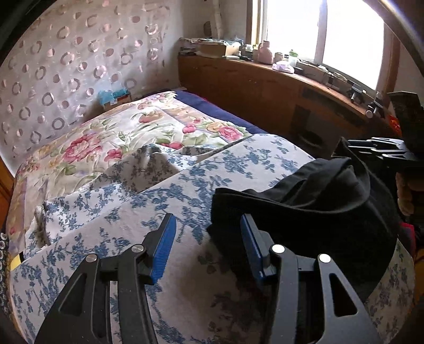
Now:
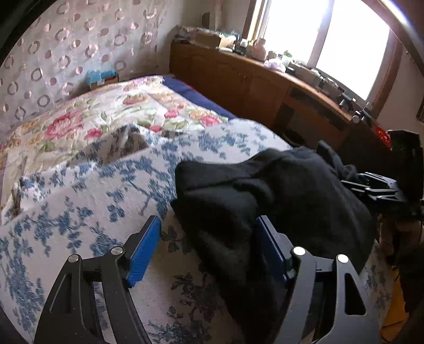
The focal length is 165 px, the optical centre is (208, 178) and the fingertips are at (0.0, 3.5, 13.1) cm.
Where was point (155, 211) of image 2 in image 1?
[191, 237]
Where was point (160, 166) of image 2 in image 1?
[191, 192]
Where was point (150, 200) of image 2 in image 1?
[185, 227]
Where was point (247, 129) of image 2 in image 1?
[269, 143]
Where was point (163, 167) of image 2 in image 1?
[194, 193]
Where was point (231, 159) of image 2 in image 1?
[258, 178]
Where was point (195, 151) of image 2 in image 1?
[222, 174]
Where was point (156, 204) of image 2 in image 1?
[192, 230]
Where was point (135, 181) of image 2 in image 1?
[168, 209]
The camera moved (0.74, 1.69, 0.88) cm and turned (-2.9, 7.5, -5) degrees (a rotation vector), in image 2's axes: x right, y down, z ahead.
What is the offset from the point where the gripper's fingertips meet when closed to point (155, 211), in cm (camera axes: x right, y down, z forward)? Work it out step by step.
In image 1: (191, 237)
Lens distortion: too large to triangulate
Estimated depth ≈ 14.0 cm
Right of the camera ≈ -4.8 cm
Down from the camera ≈ 2.9 cm
Offset = (right, down, depth) − fingertips = (-4.8, 2.9, 14.0) − (0.0, 3.5, 13.1) = (-4.8, -0.6, 0.9) cm
Between the fingers? maybe
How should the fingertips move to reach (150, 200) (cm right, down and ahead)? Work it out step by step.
In image 1: (185, 227)
Lens distortion: small
Corrected for the turn = (185, 227) rotated by (2.9, -7.5, 5) degrees = (159, 216)
Disparity in y = 216 − 200 = 16 px
Pixels from centre = 216 − 178 = 38 px
Depth = (focal length × move down − pixels from centre × move ahead) / disparity = (165 × 1.69 − 38 × 0.88) / 16 = (278.85 − 33.44) / 16 = 245.41 / 16 = 15.3 cm
Right of the camera ≈ -5.8 cm
Down from the camera ≈ 2.2 cm
Offset = (right, down, depth) − fingertips = (-5.8, 2.2, 15.3) − (0.0, 3.5, 13.1) = (-5.8, -1.3, 2.2) cm
Between the fingers? no
